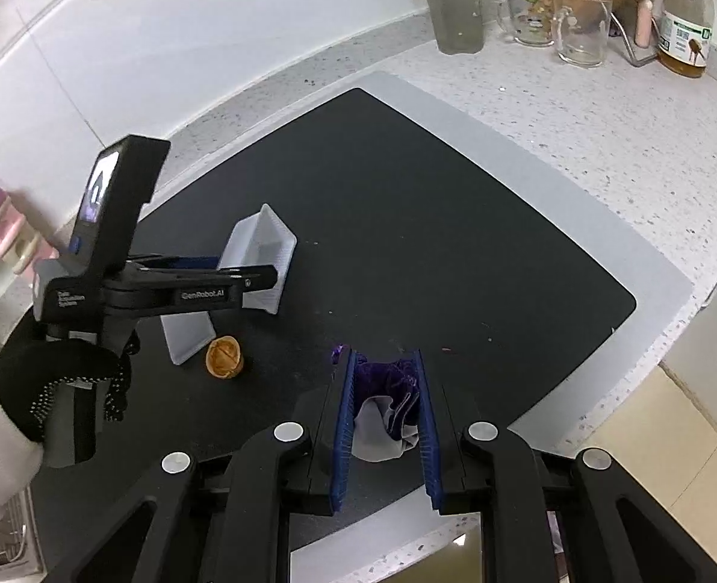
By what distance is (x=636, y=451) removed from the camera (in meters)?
0.748

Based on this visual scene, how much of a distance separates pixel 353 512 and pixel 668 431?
1075 mm

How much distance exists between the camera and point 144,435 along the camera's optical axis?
27.0 centimetres

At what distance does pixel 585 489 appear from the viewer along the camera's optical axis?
0.056 meters

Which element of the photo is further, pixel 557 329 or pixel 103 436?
pixel 103 436

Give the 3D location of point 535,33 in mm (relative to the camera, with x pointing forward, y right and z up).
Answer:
(408, 261, 386)

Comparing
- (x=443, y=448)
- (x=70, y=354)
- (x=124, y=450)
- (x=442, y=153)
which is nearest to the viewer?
(x=443, y=448)

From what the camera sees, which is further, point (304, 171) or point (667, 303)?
point (304, 171)

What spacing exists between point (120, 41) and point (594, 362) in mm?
590

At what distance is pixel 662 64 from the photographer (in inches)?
13.45

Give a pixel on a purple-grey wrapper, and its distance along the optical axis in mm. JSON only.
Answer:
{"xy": [386, 405], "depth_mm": 124}

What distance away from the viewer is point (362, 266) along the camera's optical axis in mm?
297

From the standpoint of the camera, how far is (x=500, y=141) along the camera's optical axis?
0.332 meters

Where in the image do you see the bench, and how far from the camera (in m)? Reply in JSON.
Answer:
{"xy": [593, 152], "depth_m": 0.293}

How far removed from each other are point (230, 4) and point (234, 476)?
0.515 metres

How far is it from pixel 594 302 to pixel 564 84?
0.317 meters

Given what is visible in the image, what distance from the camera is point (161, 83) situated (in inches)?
15.12

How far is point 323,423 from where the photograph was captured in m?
0.087

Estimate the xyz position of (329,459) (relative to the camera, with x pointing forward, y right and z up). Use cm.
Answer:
(7.6, -0.7, -3.7)
